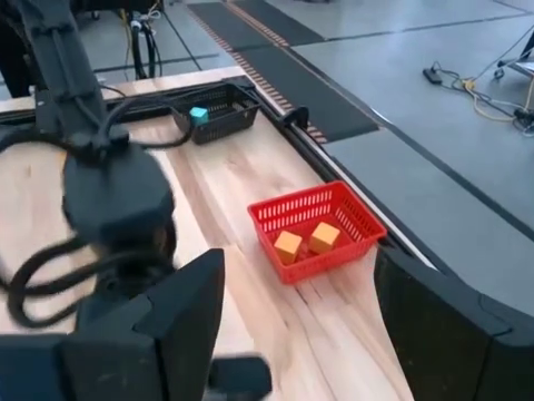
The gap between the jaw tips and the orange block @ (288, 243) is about 37 cm.
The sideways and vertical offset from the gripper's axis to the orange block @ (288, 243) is 2 cm to the right and 16 cm down.
